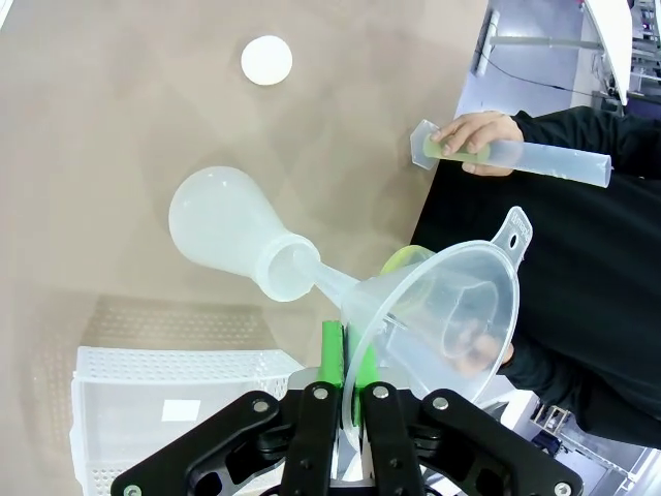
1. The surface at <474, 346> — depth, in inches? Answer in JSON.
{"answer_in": 6.6}
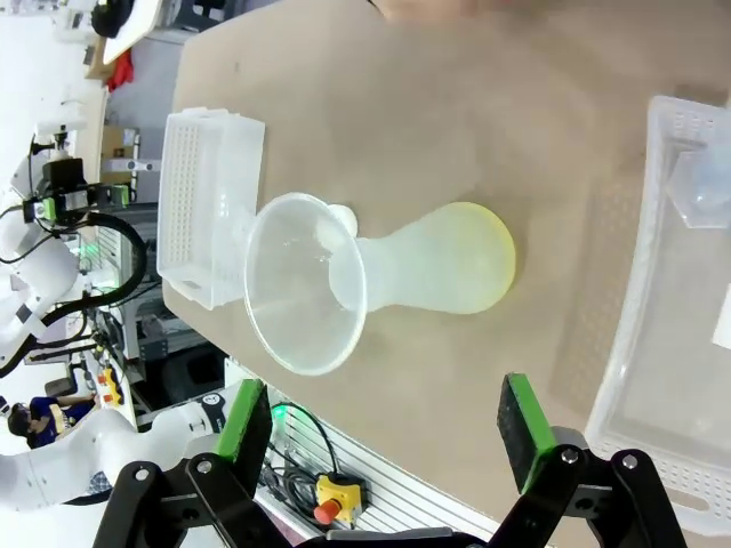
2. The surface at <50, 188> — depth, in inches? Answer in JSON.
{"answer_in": 15.5}
